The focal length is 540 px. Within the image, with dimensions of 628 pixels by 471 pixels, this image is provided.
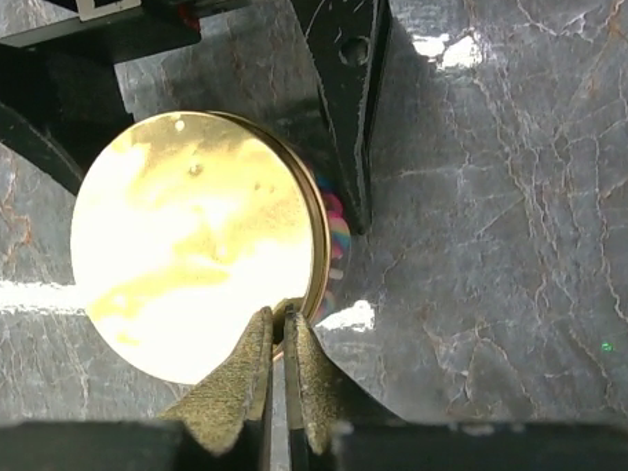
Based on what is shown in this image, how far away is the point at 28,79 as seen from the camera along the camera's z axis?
15.9 centimetres

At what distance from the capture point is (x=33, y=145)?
164mm

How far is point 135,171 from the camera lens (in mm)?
159

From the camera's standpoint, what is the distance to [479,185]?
19.7cm

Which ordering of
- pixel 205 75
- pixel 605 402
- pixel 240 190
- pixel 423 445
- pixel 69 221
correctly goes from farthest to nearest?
1. pixel 69 221
2. pixel 205 75
3. pixel 605 402
4. pixel 240 190
5. pixel 423 445

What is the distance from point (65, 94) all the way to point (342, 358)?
5.51 inches

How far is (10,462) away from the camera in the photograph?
0.103ft

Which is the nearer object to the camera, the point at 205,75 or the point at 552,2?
the point at 552,2

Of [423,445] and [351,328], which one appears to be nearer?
[423,445]

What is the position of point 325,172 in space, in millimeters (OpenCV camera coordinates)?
(4, -24, 213)

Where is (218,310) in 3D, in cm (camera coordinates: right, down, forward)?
(-2.8, 2.2, 15.3)

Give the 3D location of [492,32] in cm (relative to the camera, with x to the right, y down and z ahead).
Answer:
(6.2, -7.1, 19.4)

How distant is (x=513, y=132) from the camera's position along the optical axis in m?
0.19

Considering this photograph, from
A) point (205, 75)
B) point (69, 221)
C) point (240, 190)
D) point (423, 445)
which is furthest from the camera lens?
point (69, 221)

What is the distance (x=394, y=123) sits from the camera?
0.20 m

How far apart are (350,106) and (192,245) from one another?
0.06 m

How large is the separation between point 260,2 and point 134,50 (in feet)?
0.19

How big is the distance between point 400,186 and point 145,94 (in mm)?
120

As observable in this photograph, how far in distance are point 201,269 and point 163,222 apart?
1.8 cm

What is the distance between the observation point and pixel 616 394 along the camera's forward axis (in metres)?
0.19

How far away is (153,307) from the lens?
0.521ft

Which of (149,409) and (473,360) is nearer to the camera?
(473,360)
